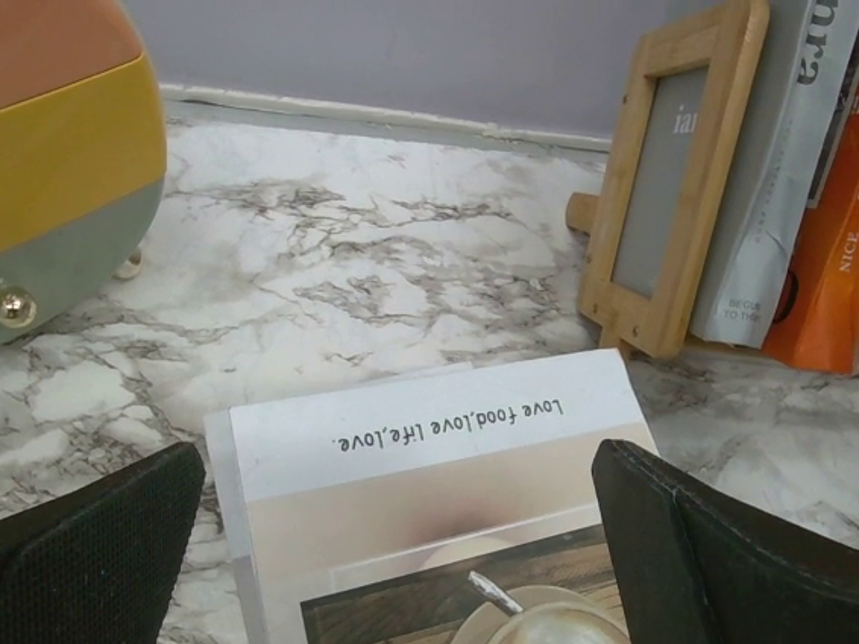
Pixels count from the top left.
Q1. If crop_x is updated from the orange book at pixel (846, 228)'s center x to the top book at pixel (412, 520)'s center x, does the crop move toward the right or left? Return JSON.
A1. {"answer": "left"}

Q2. Would the top book at pixel (412, 520) need a longer hook than the orange book at pixel (846, 228) to pull it in to the camera? Return JSON.
A2. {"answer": "no"}

Q3. Reading the scene left to right like a line of text, which comes first, the orange book at pixel (846, 228) or the top book at pixel (412, 520)? Return JSON.
A3. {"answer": "the top book"}

